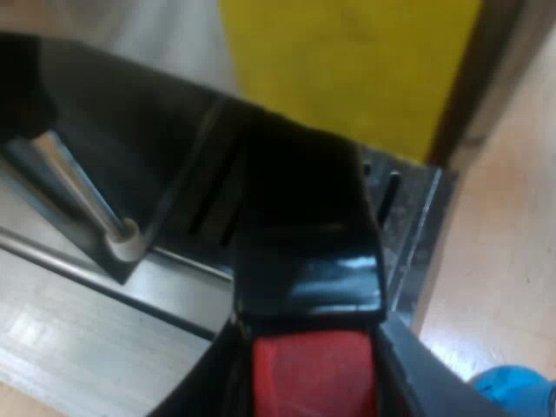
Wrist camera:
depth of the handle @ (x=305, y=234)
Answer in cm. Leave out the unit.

9.2

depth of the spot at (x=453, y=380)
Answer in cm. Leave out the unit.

8.2

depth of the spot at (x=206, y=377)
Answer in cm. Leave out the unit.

8.5

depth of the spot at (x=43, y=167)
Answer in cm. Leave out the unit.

15.8

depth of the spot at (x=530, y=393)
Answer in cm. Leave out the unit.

22.4

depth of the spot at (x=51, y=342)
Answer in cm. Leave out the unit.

23.5

